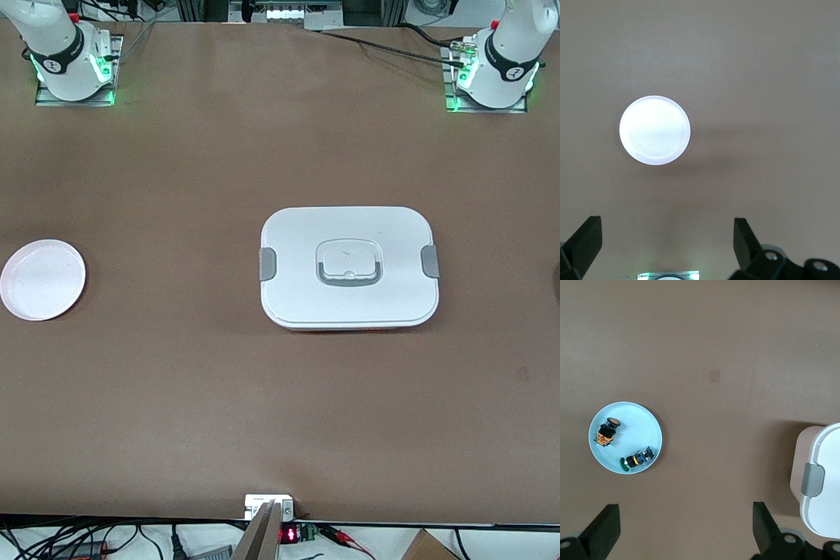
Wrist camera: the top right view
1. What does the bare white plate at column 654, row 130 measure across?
0.187 m
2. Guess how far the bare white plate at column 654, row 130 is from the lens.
0.605 m
